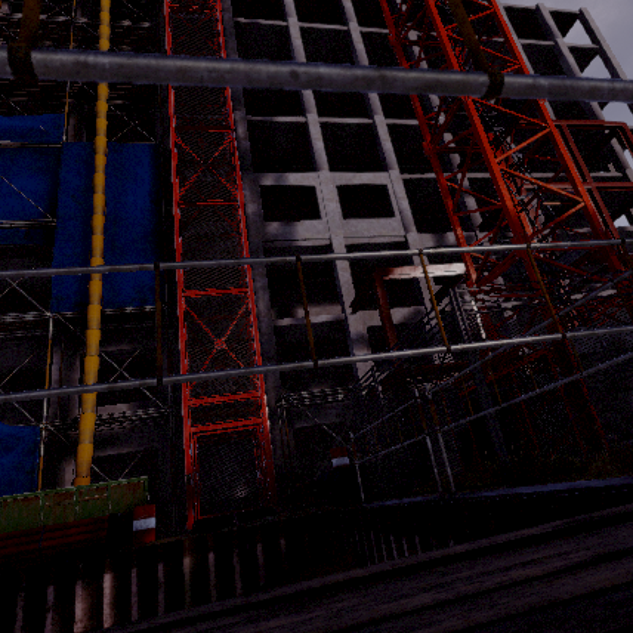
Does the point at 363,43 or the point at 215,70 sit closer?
the point at 215,70

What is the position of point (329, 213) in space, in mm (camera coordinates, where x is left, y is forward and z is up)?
(-673, 23529, 5247)

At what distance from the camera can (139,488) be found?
13.9m

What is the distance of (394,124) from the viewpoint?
27299 mm

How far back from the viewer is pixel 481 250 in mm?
2386

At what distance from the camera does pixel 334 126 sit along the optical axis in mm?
26673

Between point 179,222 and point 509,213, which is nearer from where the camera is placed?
point 509,213

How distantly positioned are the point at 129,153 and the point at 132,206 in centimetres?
283

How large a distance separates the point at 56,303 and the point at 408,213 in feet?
54.8

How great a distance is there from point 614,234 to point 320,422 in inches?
625

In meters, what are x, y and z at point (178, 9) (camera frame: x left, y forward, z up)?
(7.01, 23.26, 15.68)

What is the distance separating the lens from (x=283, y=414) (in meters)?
19.4

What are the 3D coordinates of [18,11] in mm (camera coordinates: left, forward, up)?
(16569, 25659, 17083)

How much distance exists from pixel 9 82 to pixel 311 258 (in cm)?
2625

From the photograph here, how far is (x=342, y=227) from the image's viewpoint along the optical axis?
2356 centimetres

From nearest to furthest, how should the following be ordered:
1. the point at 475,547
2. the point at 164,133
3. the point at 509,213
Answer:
1. the point at 475,547
2. the point at 509,213
3. the point at 164,133

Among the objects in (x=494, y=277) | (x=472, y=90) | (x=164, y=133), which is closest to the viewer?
(x=472, y=90)

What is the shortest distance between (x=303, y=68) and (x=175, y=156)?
21048 mm

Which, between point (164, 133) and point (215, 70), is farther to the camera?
point (164, 133)

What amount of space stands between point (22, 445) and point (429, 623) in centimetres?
1801

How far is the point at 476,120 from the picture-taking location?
12262 mm

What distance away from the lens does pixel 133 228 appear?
19.4 metres

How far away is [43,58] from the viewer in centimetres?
53
